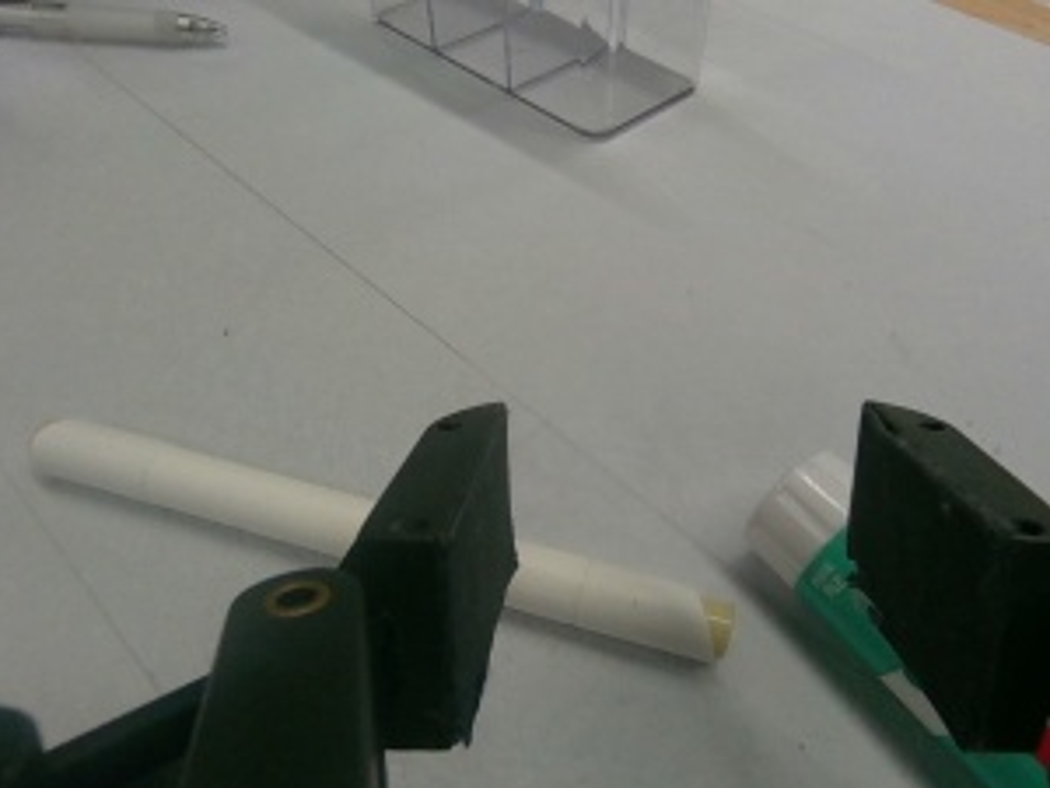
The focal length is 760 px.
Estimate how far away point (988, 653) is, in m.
0.07
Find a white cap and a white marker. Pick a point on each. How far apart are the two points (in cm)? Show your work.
White cap: pixel (803, 516), depth ≈ 14.1 cm
White marker: pixel (225, 488), depth ≈ 15.1 cm
Difference in the image plane ≈ 11.3 cm
Depth difference = 15.1 - 14.1 = 1.0 cm
Distance = √(difference in the image plane² + depth difference²) = √(11.3² + 1.0²) = 11.3 cm
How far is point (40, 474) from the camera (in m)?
0.16
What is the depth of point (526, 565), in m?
0.14
